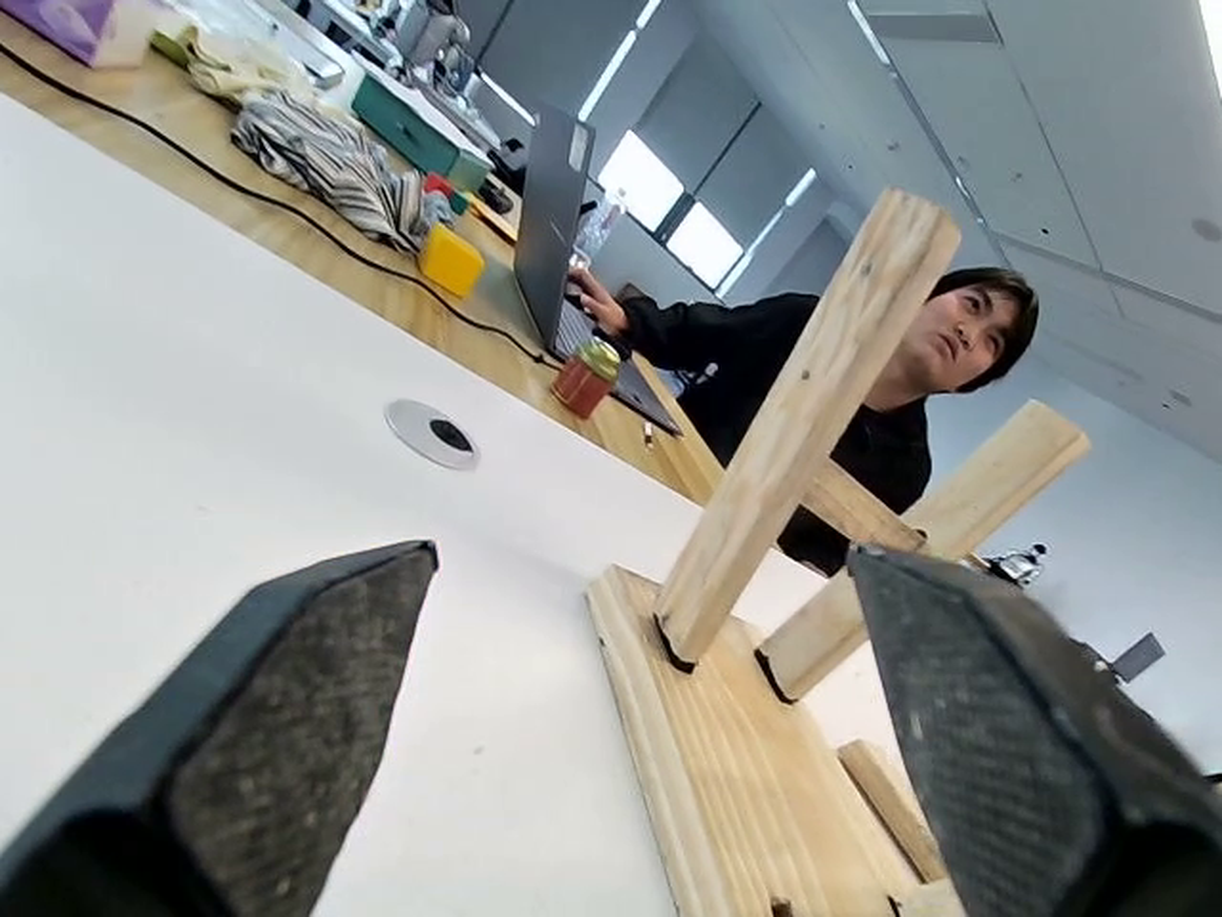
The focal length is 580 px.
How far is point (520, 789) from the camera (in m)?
0.202
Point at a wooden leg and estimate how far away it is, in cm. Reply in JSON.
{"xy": [905, 243], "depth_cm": 21.4}
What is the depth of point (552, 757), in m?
0.221
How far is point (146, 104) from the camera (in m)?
0.440
